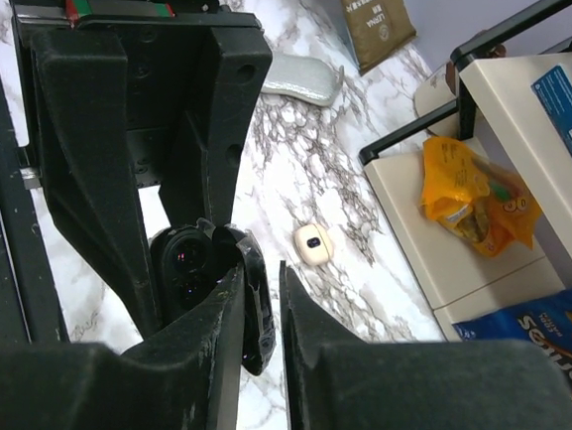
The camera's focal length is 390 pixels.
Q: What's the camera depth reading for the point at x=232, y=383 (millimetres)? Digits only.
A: 102
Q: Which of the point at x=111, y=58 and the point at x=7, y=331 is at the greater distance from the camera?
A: point at x=7, y=331
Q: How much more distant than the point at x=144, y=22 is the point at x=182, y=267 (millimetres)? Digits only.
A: 40
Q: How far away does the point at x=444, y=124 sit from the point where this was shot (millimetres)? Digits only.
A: 658
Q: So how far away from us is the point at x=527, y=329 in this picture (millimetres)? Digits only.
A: 526
